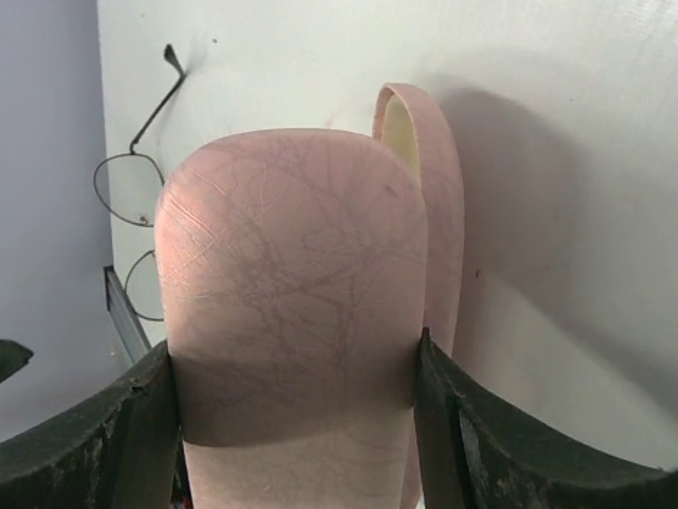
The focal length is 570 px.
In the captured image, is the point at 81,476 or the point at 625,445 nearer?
the point at 81,476

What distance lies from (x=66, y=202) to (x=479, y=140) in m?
0.61

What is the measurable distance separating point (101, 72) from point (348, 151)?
514 mm

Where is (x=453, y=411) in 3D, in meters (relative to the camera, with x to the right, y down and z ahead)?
(0.019, 0.027, 0.095)

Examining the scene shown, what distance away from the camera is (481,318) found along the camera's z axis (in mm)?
179

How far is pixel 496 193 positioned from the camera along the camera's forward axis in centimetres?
16.5

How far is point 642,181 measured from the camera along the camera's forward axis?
0.422 feet

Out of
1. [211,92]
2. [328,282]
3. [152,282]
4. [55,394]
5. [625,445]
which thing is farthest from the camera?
[55,394]

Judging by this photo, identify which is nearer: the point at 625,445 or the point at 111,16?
the point at 625,445

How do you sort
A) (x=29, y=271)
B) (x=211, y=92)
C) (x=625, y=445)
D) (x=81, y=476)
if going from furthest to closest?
(x=29, y=271) → (x=211, y=92) → (x=625, y=445) → (x=81, y=476)

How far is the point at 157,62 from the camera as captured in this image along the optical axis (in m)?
0.40

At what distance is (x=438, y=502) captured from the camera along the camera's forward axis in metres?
0.10

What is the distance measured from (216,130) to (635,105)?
0.25 meters

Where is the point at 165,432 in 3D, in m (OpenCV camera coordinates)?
(-0.035, 0.036, 0.112)

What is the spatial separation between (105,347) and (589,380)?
781 mm

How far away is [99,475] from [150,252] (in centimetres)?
46.5

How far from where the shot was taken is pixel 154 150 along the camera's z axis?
44.6cm

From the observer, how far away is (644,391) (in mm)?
137

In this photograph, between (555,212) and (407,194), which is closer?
(407,194)

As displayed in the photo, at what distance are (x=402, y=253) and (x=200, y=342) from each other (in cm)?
4.8

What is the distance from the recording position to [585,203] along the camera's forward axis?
0.465 ft

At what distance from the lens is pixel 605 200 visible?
5.39 inches

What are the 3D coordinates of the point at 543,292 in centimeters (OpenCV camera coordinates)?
(5.7, 1.1, 15.7)
